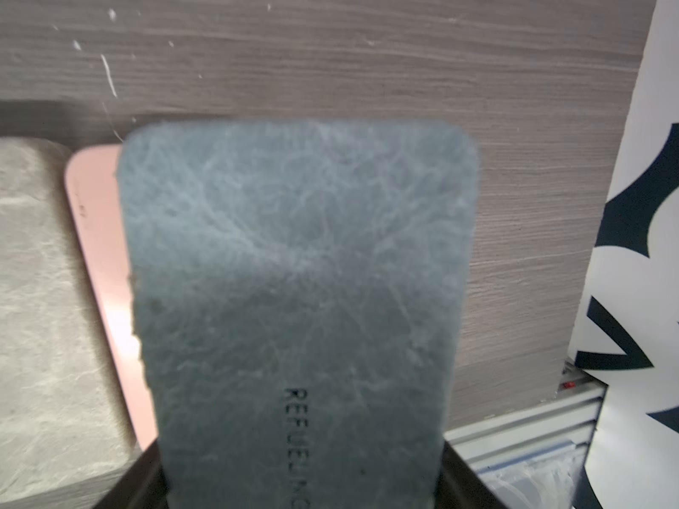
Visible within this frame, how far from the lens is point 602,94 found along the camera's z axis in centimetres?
23.4

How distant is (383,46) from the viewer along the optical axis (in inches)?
6.64

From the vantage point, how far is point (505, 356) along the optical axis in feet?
0.896

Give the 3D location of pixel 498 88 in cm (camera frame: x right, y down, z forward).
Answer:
(10.3, -10.2, 20.2)

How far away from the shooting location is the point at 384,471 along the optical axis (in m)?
0.065

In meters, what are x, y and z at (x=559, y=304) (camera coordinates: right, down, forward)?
(0.194, 0.042, 0.279)

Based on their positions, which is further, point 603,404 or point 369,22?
point 603,404

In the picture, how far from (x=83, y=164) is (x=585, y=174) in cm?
33.0

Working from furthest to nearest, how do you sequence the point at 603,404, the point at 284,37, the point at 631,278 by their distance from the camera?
1. the point at 603,404
2. the point at 631,278
3. the point at 284,37

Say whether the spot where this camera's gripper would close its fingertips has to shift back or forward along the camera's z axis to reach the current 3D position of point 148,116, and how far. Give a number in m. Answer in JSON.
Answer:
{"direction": "forward", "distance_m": 0.041}

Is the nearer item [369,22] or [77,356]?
[77,356]

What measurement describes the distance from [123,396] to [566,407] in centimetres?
40.5

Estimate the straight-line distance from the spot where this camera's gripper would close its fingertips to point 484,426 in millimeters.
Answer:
264

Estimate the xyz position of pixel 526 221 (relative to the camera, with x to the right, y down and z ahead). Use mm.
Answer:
(143, -24, 240)

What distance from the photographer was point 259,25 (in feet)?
0.472

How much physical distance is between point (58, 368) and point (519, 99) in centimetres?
30.7

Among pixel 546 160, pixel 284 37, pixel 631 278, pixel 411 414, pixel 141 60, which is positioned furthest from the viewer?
pixel 631 278

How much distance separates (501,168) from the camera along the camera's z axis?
0.219 metres

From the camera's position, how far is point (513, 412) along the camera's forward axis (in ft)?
0.978

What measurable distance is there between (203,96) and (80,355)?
0.133 meters

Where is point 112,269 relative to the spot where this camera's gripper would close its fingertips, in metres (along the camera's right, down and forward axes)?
(-0.090, -0.045, 0.022)

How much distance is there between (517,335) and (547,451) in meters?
0.155

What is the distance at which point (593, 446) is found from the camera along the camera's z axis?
0.360m

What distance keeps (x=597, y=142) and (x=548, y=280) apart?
0.105 m

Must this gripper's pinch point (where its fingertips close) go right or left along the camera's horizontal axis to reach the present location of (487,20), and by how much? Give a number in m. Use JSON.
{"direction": "right", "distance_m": 0.100}

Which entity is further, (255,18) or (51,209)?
(255,18)

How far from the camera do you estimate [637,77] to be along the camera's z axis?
242 millimetres
